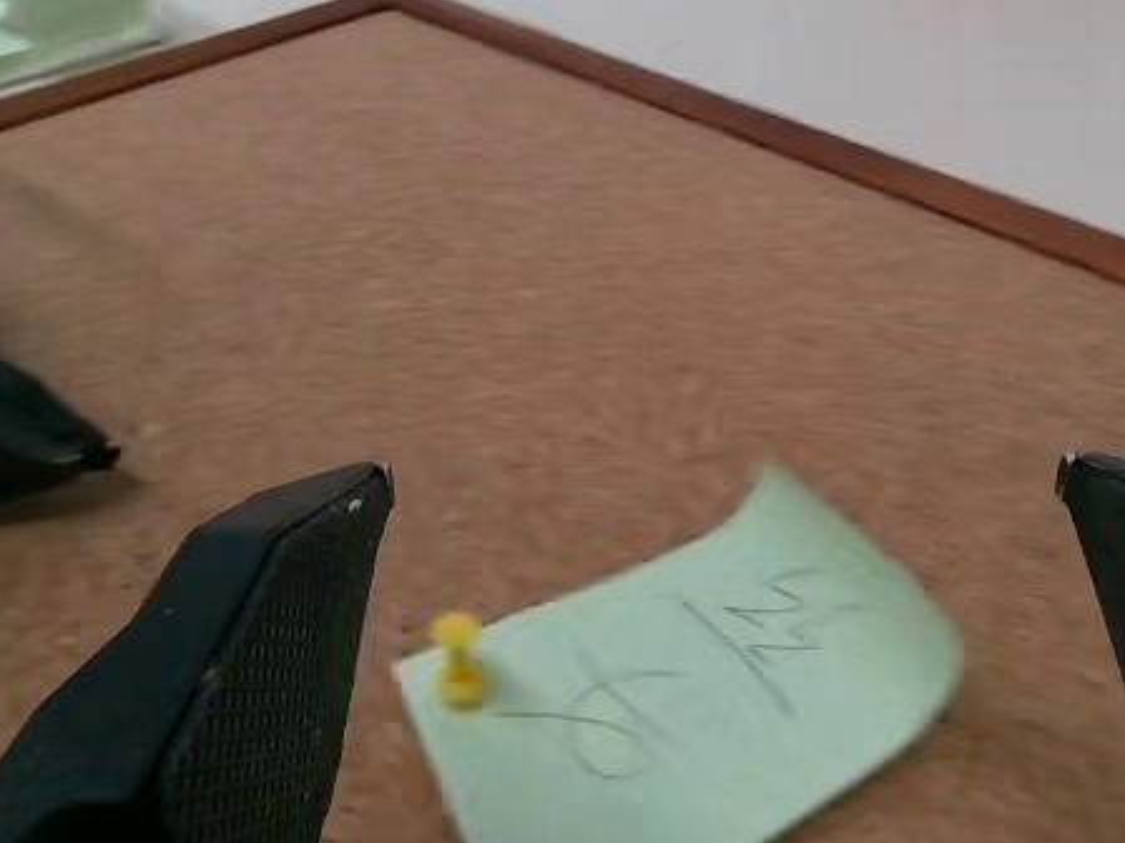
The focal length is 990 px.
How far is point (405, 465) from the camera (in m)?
0.181
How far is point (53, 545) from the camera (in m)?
0.166
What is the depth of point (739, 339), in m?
0.211
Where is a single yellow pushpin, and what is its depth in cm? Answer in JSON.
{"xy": [455, 661], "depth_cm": 14.0}
